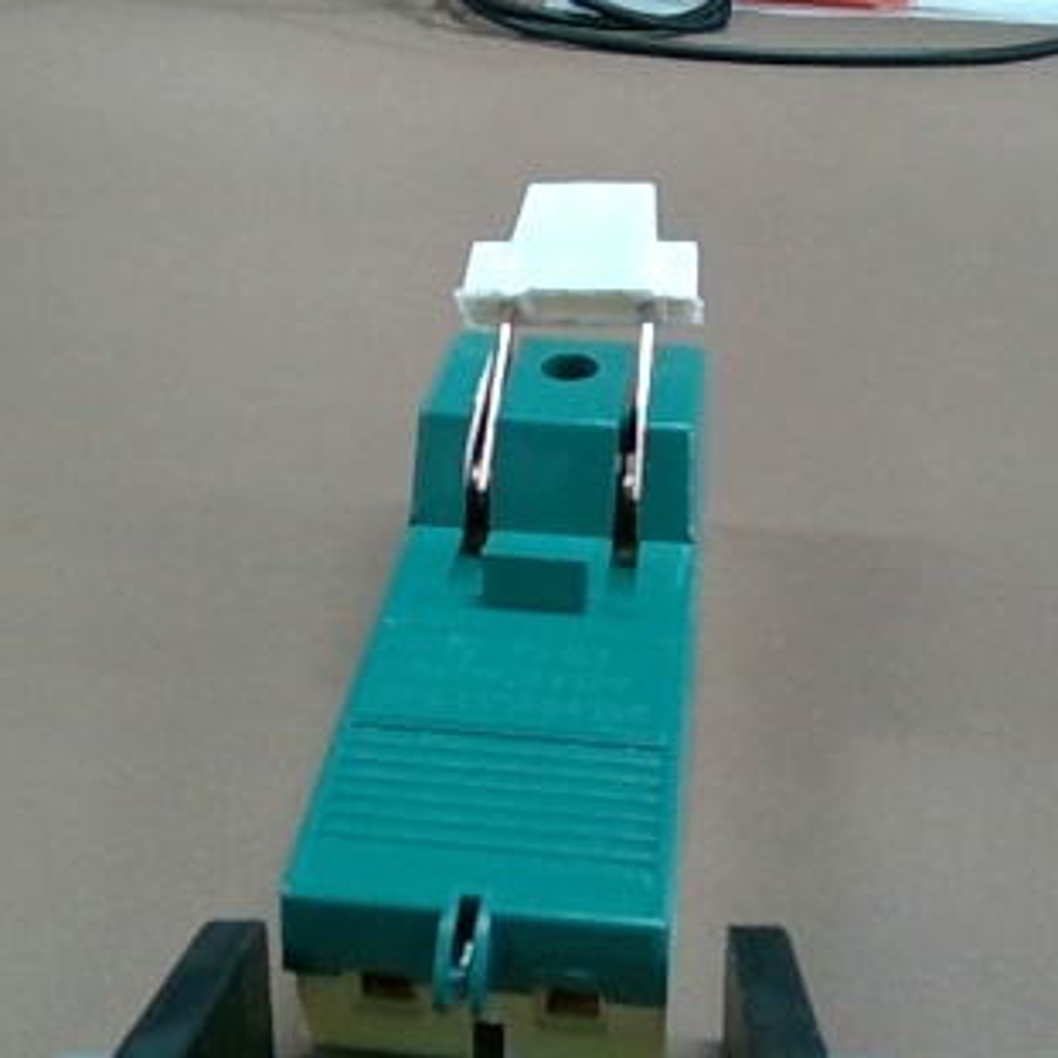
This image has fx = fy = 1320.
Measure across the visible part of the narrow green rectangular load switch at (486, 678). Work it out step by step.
Real span ≈ 4.2 cm
Edge pixels: (362, 669), (688, 695)
Apparent span = sqrt((688 - 362)^2 + (695 - 669)^2) = 327 px
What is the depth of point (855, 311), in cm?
33.0
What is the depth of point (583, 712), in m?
0.165
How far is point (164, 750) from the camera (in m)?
0.201
